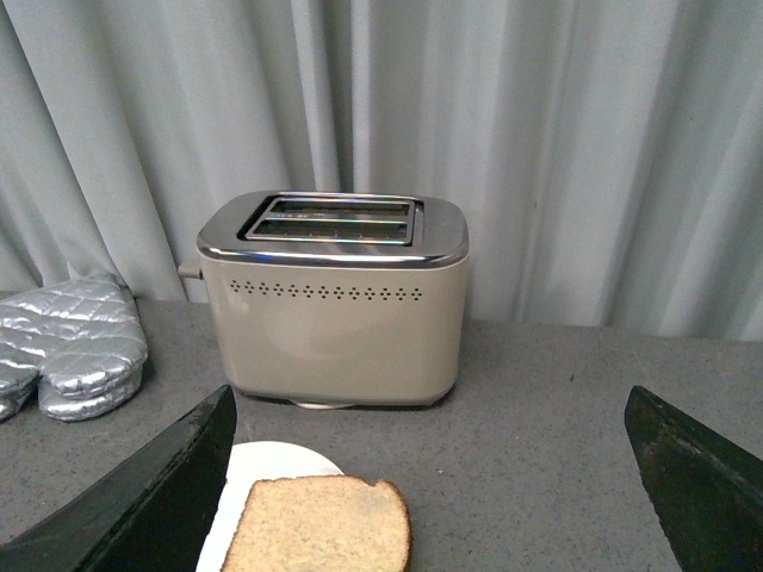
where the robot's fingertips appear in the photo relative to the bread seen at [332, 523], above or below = above
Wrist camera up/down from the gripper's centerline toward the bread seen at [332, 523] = down
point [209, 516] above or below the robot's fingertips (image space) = below
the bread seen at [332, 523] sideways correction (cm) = 4.5 to the left
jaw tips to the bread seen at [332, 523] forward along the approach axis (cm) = 14.0
